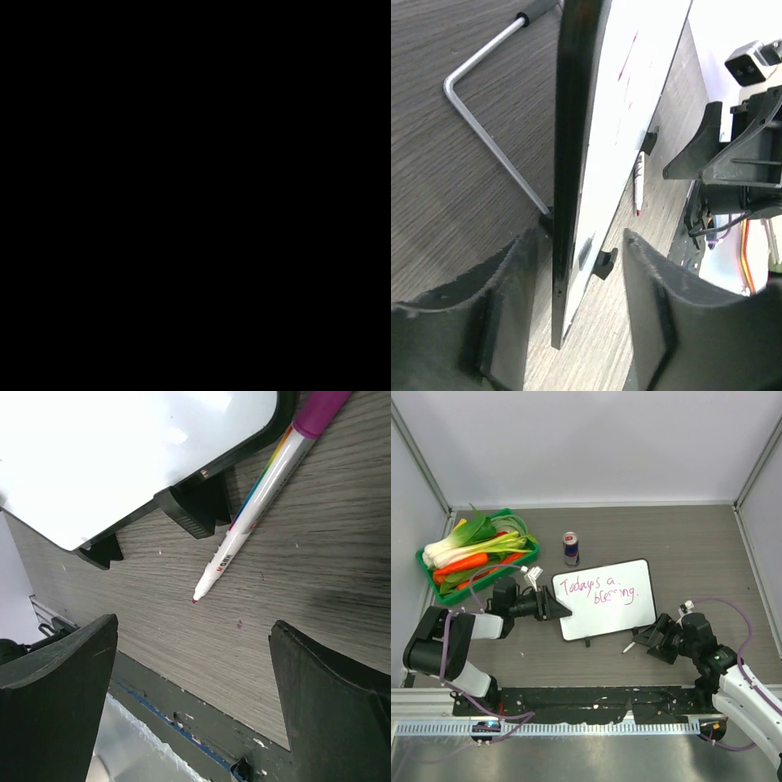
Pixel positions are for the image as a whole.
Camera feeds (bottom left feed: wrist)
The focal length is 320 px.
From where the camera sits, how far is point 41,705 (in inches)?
3.12

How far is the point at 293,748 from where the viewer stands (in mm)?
113

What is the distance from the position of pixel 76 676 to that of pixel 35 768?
28 mm

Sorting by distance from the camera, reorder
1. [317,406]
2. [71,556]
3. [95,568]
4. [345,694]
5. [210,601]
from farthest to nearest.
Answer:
[71,556] → [95,568] → [210,601] → [317,406] → [345,694]

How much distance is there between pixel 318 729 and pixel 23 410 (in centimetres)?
17.7

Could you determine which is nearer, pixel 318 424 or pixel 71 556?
pixel 318 424

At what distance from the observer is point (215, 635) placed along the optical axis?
21.8 centimetres

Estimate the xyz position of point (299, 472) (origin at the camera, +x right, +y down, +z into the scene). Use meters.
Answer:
(0.042, -0.046, 0.128)

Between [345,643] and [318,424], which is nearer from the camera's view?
[318,424]

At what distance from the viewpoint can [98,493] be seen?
0.183 metres

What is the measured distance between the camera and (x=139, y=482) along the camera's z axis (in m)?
0.157

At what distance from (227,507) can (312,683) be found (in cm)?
9.7

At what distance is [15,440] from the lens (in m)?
0.171

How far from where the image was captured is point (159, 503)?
0.477ft

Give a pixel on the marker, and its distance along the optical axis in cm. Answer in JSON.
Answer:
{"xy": [262, 497], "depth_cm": 13.5}

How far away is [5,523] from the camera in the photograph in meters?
0.718

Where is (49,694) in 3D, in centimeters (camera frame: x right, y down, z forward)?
(-3.8, 2.8, 8.3)

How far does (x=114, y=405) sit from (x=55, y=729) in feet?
0.376
